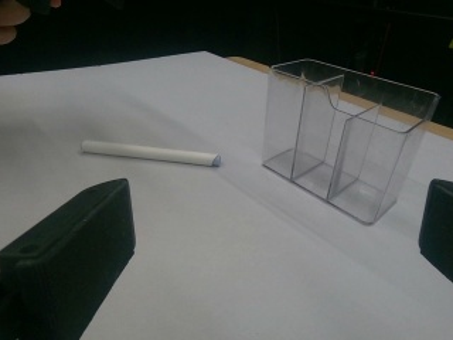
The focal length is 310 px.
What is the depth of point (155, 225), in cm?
23.8
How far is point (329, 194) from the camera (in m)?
0.27
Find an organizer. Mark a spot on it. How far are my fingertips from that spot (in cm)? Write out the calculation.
Where the fingertips would meet: at (267, 193), depth ~ 11.2 cm
Organizer: at (346, 116), depth ~ 22.6 cm
Ahead = object depth - fingertip depth = 22.6 - 11.2 = 11.4 cm
Right of the fingertips ~ 6.8 cm
Down from the fingertips ~ -4.8 cm
Total distance = sqrt(ahead**2 + right**2 + down**2) = sqrt(11.4**2 + 6.8**2 + (-4.8)**2) = 14.1 cm
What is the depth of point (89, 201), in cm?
6.8
